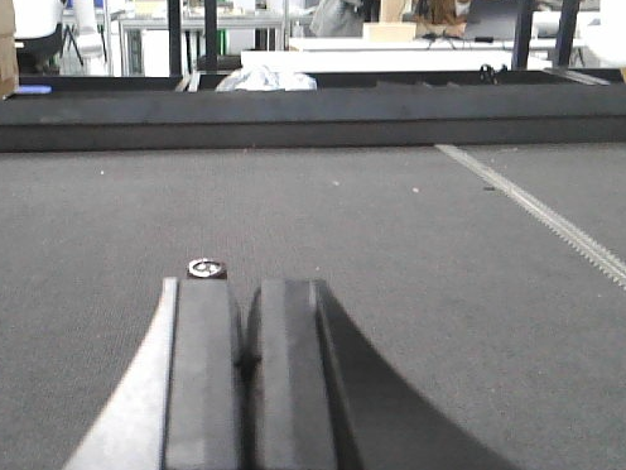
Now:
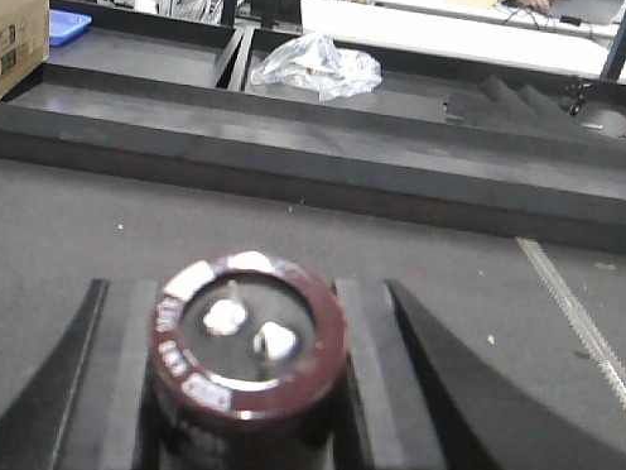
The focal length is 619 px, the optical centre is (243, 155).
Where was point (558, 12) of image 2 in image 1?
[471, 34]
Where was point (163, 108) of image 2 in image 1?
hidden
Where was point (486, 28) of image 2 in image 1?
[409, 53]
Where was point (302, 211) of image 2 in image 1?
[255, 150]
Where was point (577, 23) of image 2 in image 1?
[490, 41]
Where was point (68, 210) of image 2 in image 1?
[55, 170]
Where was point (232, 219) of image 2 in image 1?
[196, 159]
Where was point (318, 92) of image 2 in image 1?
hidden
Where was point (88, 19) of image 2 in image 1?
[48, 89]
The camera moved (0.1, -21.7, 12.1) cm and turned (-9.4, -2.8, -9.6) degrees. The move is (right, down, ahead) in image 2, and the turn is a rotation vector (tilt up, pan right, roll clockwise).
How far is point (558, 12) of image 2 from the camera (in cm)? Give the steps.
Match in image 1: (471, 34)
Lens distortion: small
Without the rotation = (471, 34) rotated by (9.4, 2.8, 9.6) degrees = (544, -33)
Disparity in y = -33 - 12 = -45 px
Pixels from centre = -33 - 155 = -188 px
Depth = (focal length * move down - pixels from centre * move ahead) / disparity = (619 * (-21.7) - (-188) * 12.1) / (-45) = (-13432.3 - (-2274.8)) / (-45) = -11157.5 / (-45) = 247.9 cm
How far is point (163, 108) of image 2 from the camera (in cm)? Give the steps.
Match in image 1: hidden, so can't triangulate
Depth ~ 100.7 cm
